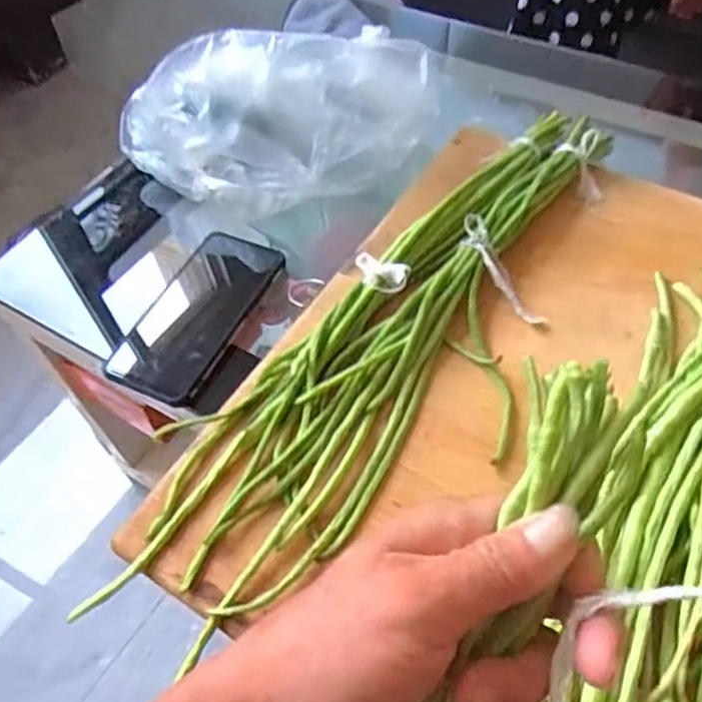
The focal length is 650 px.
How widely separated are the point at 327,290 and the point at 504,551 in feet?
1.126

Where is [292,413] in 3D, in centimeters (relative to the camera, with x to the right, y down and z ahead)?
(-4.1, 4.4, 46.2)

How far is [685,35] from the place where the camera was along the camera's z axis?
103.3 cm

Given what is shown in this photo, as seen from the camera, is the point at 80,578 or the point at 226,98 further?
the point at 80,578

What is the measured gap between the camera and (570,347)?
1.601 ft

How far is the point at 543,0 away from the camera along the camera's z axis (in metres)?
1.003

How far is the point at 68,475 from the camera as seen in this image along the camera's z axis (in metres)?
0.980

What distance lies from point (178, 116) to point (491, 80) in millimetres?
746

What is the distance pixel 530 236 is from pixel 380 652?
1.380ft

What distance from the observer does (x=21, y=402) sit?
3.421ft

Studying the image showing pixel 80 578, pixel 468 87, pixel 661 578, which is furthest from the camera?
pixel 468 87

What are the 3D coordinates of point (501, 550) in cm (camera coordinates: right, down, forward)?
(5.3, 7.1, 23.0)

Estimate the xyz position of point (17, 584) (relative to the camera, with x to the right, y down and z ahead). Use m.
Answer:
(-0.455, 0.318, 0.882)

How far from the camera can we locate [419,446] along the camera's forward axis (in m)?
0.451

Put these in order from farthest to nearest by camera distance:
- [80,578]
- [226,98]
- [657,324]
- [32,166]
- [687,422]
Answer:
1. [32,166]
2. [80,578]
3. [226,98]
4. [657,324]
5. [687,422]

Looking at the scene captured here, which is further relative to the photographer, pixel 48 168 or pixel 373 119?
pixel 48 168

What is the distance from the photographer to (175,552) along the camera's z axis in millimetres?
416

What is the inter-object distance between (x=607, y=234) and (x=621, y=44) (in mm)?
689

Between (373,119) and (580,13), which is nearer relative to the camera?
(373,119)

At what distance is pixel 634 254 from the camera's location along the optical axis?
0.536 meters

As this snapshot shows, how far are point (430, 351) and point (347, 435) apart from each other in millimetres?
91

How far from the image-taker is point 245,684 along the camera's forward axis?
21.8cm

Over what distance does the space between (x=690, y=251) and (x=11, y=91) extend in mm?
1534
